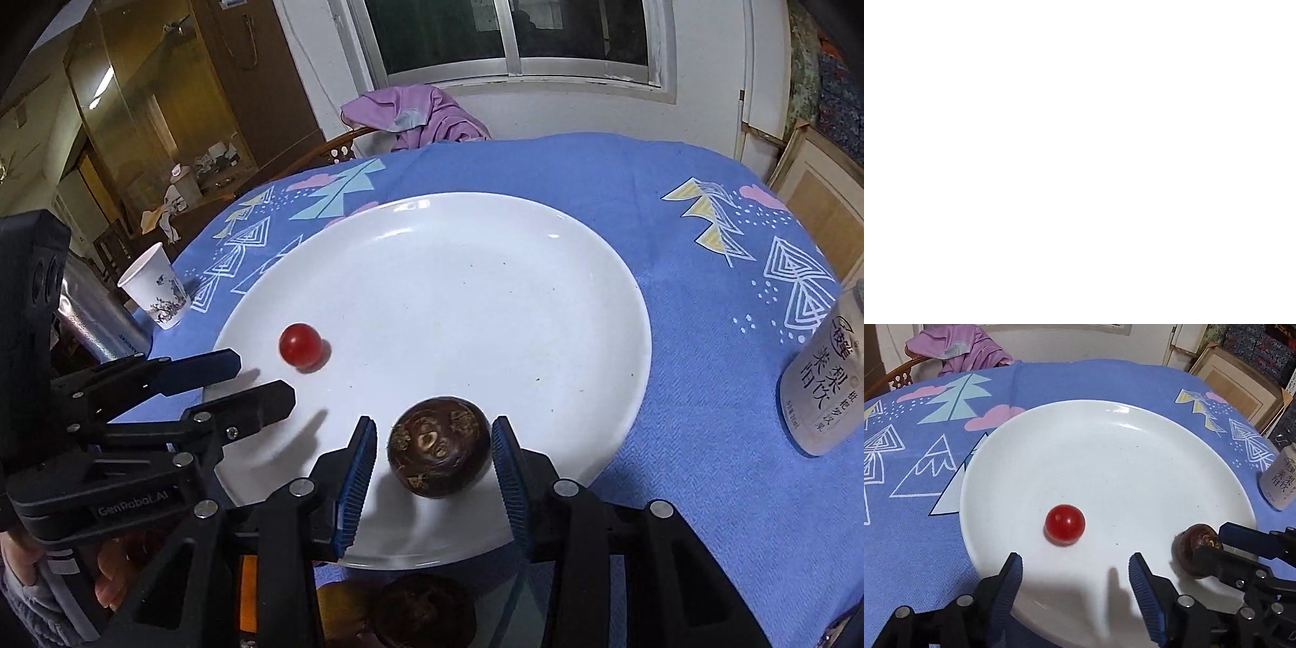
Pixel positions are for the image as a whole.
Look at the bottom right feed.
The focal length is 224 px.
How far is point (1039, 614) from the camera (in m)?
0.11
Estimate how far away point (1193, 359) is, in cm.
112.2
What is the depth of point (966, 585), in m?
0.14
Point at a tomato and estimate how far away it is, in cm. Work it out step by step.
Pixel: (1065, 524)
Opposite edges: (1060, 546), (1069, 505)
Size in pixels = sqrt((1069 - 1060)**2 + (546 - 505)**2) = 42 px
True size ~ 2.9 cm
Depth = focal length * true size / size in pixels = 224 * 2.9 / 42 = 15.5 cm
